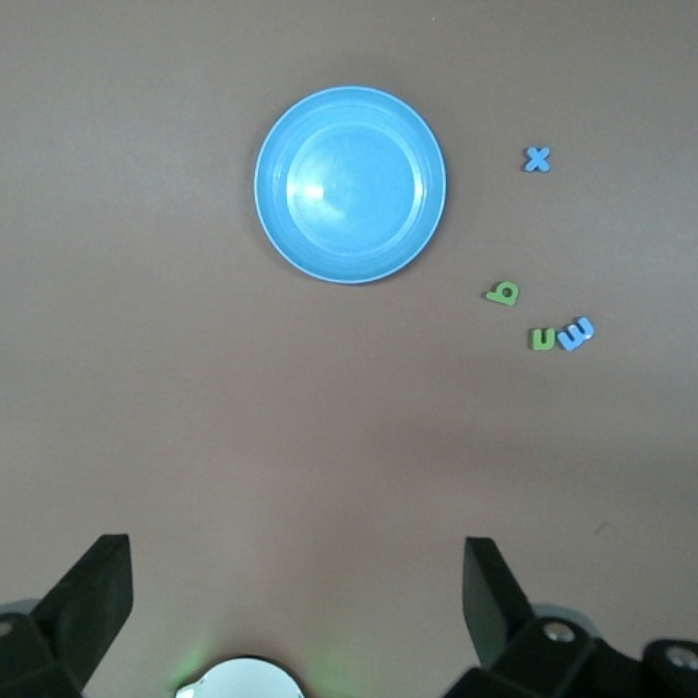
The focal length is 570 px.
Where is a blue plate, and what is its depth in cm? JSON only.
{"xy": [349, 182], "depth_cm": 60.5}
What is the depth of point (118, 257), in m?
0.630
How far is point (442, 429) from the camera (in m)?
0.652
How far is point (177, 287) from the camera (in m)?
0.634
